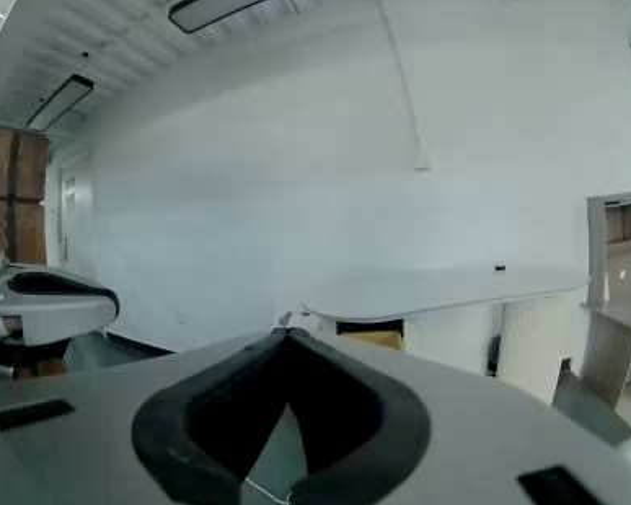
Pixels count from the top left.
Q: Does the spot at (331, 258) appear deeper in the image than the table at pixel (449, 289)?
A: Yes.
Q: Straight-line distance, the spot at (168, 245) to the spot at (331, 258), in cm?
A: 127.2
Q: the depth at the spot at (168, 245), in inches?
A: 68.1
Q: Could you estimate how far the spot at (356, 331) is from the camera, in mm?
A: 988
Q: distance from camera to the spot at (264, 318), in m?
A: 1.592
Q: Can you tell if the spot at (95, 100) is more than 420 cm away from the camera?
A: No.
